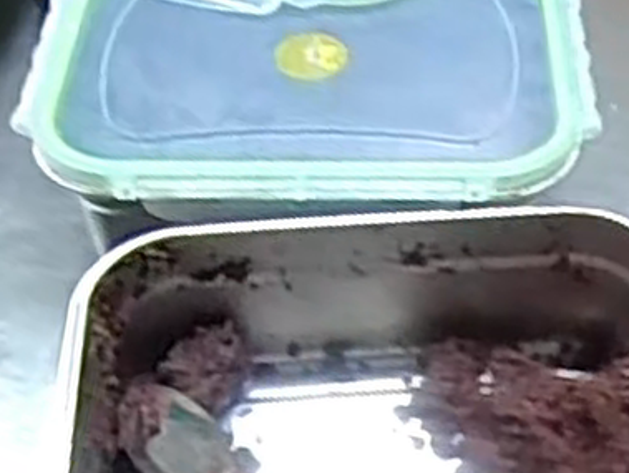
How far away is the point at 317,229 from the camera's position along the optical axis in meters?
0.58

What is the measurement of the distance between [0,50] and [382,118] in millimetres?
343

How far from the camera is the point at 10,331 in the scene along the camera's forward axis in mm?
663

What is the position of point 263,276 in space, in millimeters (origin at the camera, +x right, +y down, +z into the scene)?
(-25, 20, 602)

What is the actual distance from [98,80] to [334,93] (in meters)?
0.12

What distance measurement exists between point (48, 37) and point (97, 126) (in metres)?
0.08

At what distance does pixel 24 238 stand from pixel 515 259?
11.46 inches

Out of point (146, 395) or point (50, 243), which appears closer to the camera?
point (146, 395)

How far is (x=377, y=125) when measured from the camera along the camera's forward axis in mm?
619

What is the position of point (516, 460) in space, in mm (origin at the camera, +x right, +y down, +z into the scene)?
(100, 111, 593)

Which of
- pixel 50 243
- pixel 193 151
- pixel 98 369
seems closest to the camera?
pixel 98 369

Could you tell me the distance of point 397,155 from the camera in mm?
601

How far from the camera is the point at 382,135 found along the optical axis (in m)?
0.61

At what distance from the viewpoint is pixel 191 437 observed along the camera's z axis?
582mm

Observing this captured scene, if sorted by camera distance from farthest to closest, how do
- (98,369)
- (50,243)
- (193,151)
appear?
1. (50,243)
2. (193,151)
3. (98,369)

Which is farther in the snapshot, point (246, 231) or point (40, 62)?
point (40, 62)

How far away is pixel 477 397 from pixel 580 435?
54 mm

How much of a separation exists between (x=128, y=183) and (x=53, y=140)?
0.05 metres

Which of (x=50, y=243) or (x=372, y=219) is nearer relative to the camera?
(x=372, y=219)

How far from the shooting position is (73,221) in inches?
27.67

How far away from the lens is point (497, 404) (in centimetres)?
59.9

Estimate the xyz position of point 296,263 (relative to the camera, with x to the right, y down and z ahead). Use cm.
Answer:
(-0.9, 1.3, 59.4)

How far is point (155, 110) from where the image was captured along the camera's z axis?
634 mm
